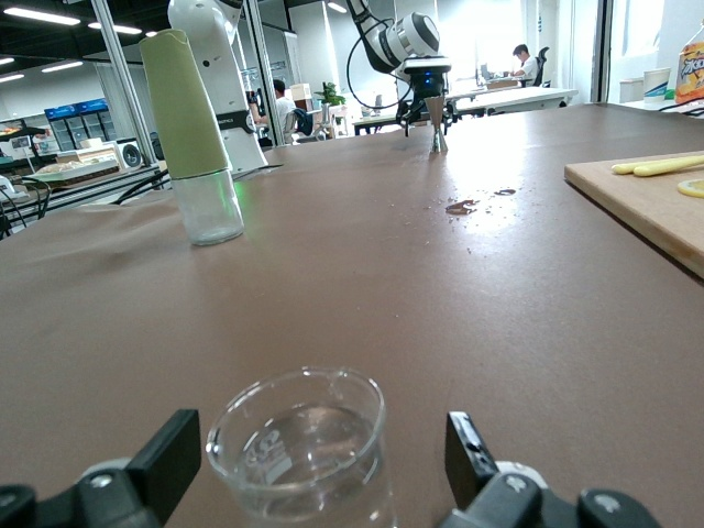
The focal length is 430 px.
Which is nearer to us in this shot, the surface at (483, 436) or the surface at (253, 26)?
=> surface at (483, 436)
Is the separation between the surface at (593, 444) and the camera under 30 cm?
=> Yes
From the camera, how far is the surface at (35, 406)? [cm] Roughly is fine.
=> 25
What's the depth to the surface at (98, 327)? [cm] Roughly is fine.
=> 34
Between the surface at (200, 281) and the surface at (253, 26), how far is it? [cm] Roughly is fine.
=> 148
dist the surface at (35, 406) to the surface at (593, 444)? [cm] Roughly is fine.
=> 30
